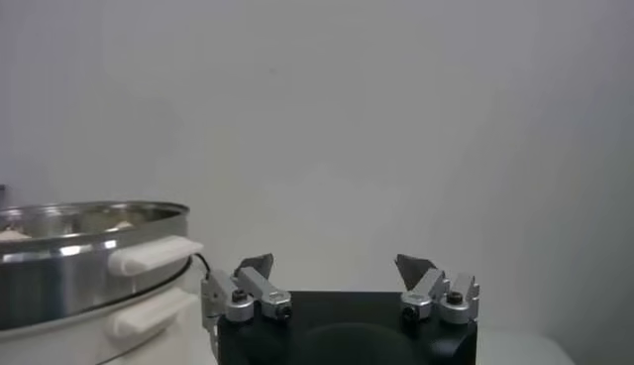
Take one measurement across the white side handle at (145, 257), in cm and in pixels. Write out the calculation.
Real size ≈ 9.1 cm
Opposite edges: (109, 267), (199, 243)
Size in pixels = √((199 - 109)² + (267 - 243)²) = 93 px
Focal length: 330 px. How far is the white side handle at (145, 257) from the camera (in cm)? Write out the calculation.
Depth = focal length · real size / size in pixels = 330 · 9.1 / 93 = 32.3 cm
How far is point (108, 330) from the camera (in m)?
0.31
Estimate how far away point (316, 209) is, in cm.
61.4
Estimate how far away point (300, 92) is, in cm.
61.0
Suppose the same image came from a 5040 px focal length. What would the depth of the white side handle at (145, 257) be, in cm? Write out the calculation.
Depth = focal length · real size / size in pixels = 5040 · 9.1 / 93 = 493.2 cm
